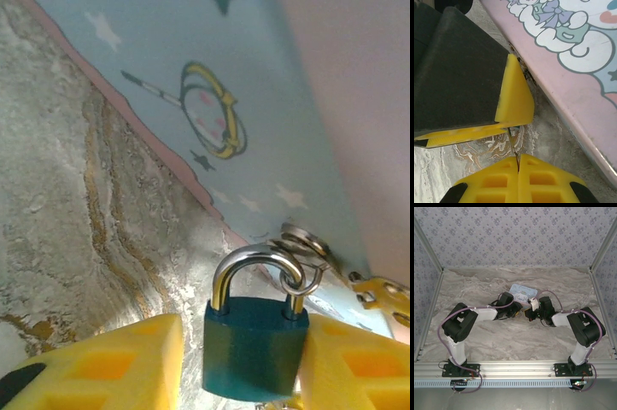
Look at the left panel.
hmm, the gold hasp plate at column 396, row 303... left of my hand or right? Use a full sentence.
Horizontally, the gold hasp plate at column 396, row 303 is offset from the gripper to the right.
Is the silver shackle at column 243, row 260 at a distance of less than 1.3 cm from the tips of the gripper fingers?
nope
